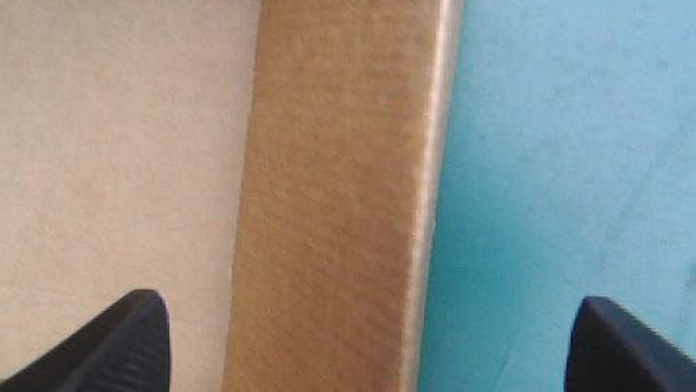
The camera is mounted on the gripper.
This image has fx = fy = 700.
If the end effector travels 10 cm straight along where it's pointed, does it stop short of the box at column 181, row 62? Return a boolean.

True

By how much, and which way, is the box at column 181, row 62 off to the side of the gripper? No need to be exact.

Roughly 7 cm to the left.

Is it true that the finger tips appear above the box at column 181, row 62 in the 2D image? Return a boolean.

False.

